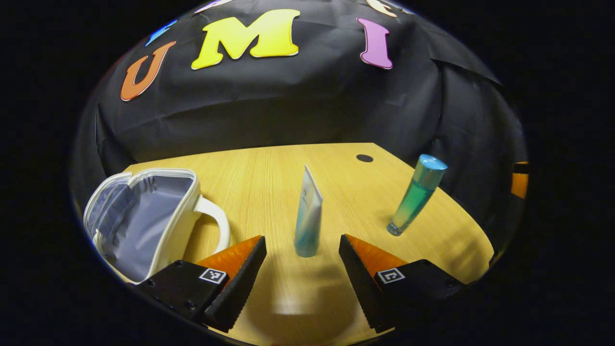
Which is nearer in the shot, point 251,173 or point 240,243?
point 240,243

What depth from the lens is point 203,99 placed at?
33.1cm

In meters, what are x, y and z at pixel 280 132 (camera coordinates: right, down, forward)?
(-0.087, -0.155, 0.470)

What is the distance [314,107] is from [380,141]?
1.066 ft

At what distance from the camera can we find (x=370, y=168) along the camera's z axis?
393 mm

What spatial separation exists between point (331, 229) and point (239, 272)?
173mm

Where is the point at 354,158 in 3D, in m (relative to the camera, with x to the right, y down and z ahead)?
(0.142, -0.055, 0.440)

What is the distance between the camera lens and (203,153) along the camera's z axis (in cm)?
43.5

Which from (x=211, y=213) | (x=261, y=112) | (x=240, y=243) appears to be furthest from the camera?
(x=261, y=112)

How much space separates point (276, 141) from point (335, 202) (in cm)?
31.7

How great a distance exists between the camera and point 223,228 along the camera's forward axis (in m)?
0.16

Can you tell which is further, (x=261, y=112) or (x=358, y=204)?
(x=261, y=112)

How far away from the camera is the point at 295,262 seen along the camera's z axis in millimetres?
172

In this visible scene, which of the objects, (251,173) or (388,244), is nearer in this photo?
(388,244)

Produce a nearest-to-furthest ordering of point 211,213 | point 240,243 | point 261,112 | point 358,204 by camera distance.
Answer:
point 240,243
point 211,213
point 358,204
point 261,112

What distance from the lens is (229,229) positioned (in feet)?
0.54

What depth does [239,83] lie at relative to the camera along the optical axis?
1.112ft

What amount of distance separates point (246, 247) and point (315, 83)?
0.49 metres

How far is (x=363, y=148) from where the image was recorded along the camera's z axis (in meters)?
0.51

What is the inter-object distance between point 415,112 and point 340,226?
2.233 ft

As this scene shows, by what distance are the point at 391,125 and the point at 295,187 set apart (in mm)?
508

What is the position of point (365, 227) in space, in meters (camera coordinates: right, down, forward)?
(0.098, 0.100, 0.227)

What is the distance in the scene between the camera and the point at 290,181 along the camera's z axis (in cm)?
33.1
